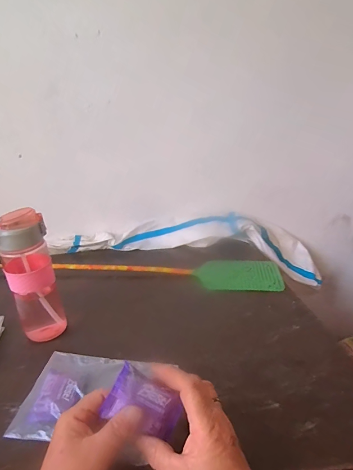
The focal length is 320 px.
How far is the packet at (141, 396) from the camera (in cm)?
33.1
